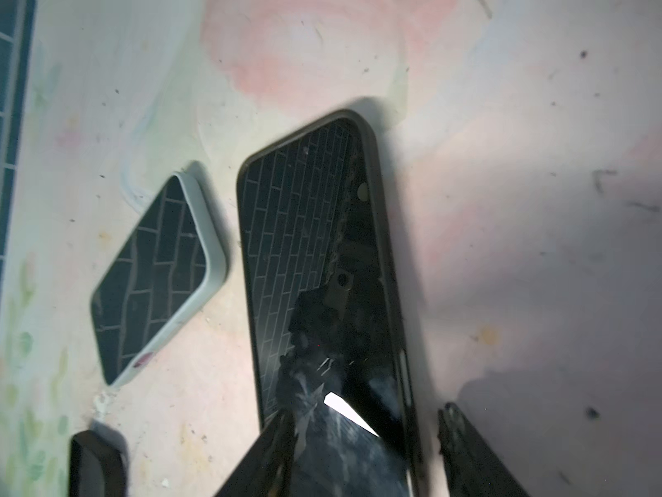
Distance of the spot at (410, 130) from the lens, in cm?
11 centimetres
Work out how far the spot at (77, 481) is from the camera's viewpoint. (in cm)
24 centimetres
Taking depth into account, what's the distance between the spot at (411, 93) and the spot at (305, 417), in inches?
5 inches
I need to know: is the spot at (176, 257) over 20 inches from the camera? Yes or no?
no
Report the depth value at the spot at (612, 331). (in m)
0.07 metres
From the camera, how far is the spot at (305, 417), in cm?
11 centimetres
